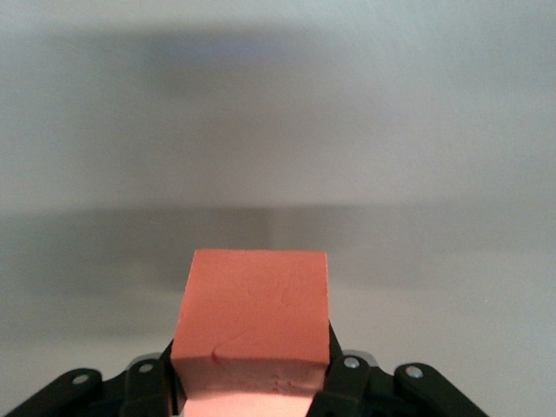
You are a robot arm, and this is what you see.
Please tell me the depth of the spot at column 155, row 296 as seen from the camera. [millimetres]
About 258 millimetres from the camera.
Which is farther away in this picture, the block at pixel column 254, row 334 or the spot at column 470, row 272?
Probably the spot at column 470, row 272.
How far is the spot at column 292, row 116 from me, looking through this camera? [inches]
Its depth is about 7.4 inches.
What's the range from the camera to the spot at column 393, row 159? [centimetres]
The depth is 20.0 centimetres.
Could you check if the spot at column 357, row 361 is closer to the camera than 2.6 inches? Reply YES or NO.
NO
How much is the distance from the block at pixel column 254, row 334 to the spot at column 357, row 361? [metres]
Best guess: 0.040 metres.
